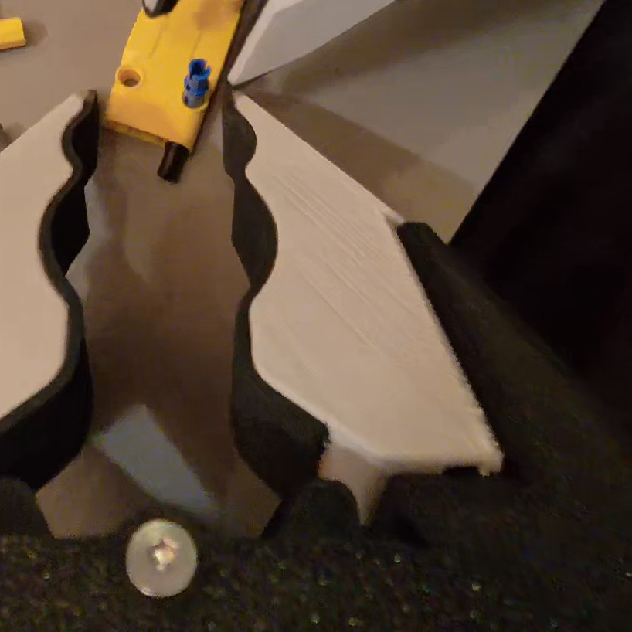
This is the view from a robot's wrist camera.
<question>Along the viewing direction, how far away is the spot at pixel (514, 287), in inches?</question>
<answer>approx. 9in</answer>
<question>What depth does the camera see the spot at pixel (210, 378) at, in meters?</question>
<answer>approx. 0.14m</answer>
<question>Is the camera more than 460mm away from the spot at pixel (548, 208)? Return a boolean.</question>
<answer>false</answer>
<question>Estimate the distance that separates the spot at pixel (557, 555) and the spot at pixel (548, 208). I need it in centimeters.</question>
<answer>approx. 20cm</answer>
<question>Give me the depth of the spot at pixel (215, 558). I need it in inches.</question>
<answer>approx. 2in</answer>
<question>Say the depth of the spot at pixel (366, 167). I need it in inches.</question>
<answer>approx. 6in</answer>
